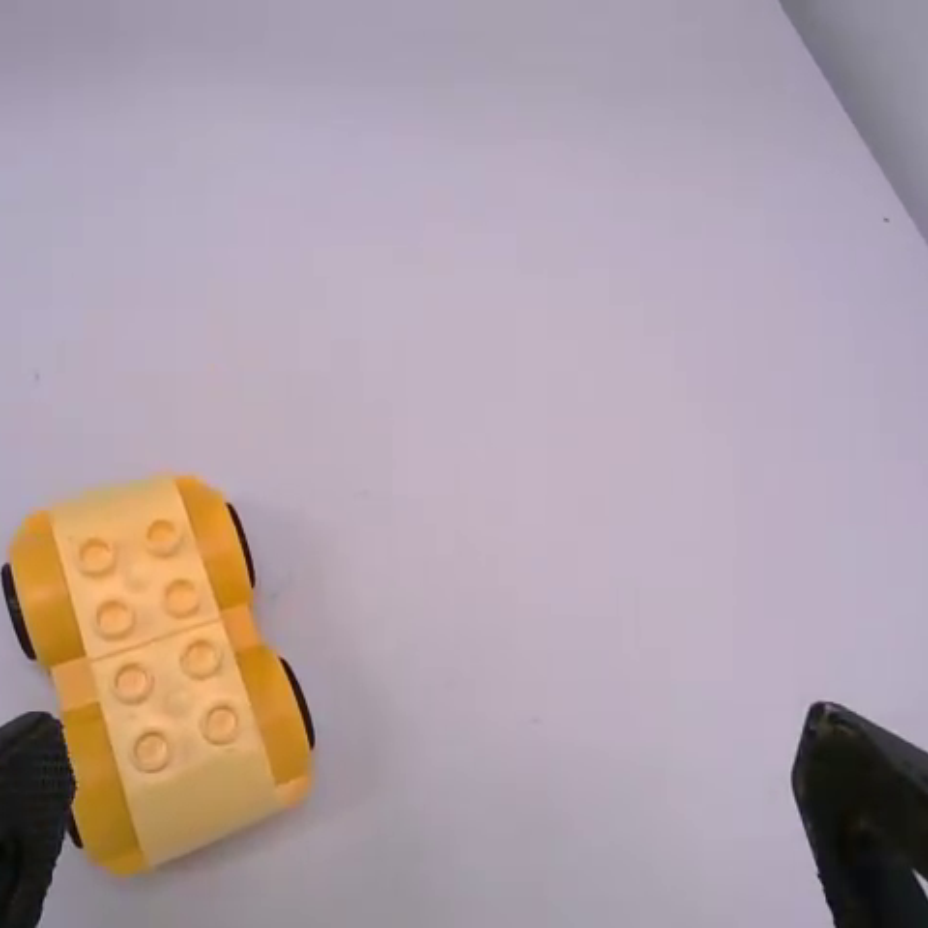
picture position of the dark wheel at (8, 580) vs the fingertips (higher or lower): higher
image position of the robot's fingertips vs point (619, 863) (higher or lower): higher
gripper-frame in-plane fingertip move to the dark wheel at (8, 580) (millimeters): 105 to the left, 33 down
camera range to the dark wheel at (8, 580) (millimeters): 188
